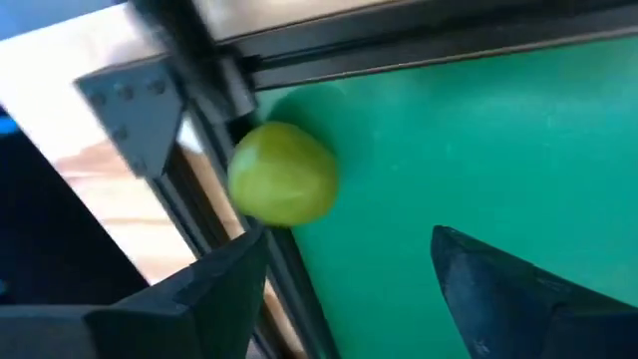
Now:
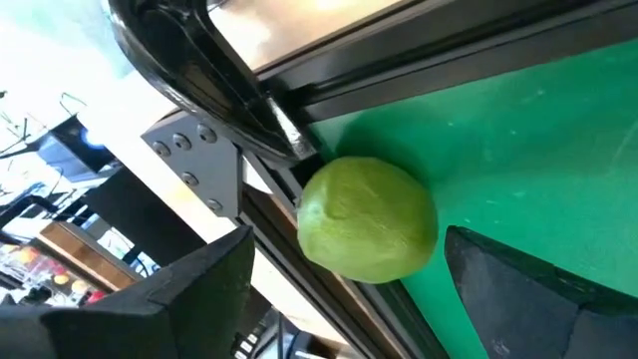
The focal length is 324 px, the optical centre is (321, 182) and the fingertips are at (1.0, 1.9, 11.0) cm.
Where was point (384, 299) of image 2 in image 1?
[282, 254]
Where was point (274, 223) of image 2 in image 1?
[189, 188]
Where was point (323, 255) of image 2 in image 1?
[250, 194]
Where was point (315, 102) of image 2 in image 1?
[263, 69]
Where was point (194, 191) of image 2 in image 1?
[119, 147]
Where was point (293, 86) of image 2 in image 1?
[246, 54]
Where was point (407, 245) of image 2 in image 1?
[317, 188]
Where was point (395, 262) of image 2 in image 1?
[307, 201]
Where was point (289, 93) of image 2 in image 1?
[241, 60]
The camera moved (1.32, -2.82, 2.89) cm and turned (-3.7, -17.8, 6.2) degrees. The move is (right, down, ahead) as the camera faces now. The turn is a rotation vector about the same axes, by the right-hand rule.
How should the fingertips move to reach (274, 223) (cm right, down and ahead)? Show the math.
Same point in image 1: (189, 188)
Lens distortion: small
Corrected for the turn = (189, 188) rotated by (3.7, 17.8, -6.2) degrees = (296, 175)
Disparity in y = 175 - 223 = -48 px
Pixels from centre = 175 - 182 = -7 px
Depth = (focal length * move down - pixels from centre * move ahead) / disparity = (324 * (-2.82) - (-7) * 2.89) / (-48) = (-913.68 - (-20.23)) / (-48) = -893.45 / (-48) = 18.6 cm
Right of the camera = (x - centre x) * depth / focal length = (274 - 321) * 18.6 / 324 = -2.7 cm
Down from the camera = (y - centre y) * depth / focal length = (223 - 182) * 18.6 / 324 = 2.4 cm
From the fingertips = (right, down, depth) - fingertips = (-2.7, 2.4, 18.6) - (1.0, 1.9, 11.0) = (-3.7, 0.5, 7.6) cm
If I closed now, would that point be between the fingertips? no
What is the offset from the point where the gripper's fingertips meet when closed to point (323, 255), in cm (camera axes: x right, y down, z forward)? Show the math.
Same point in image 1: (250, 194)
Lens distortion: small
Corrected for the turn = (250, 194) rotated by (3.7, 17.8, -6.2) degrees = (352, 175)
Disparity in y = 175 - 255 = -80 px
Pixels from centre = 175 - 182 = -7 px
Depth = (focal length * move down - pixels from centre * move ahead) / disparity = (324 * (-2.82) - (-7) * 2.89) / (-80) = (-913.68 - (-20.23)) / (-80) = -893.45 / (-80) = 11.2 cm
Right of the camera = (x - centre x) * depth / focal length = (323 - 321) * 11.2 / 324 = 0.1 cm
Down from the camera = (y - centre y) * depth / focal length = (255 - 182) * 11.2 / 324 = 2.5 cm
From the fingertips = (right, down, depth) - fingertips = (0.1, 2.5, 11.2) - (1.0, 1.9, 11.0) = (-0.9, 0.6, 0.2) cm
If I closed now, would that point be between the fingertips? yes
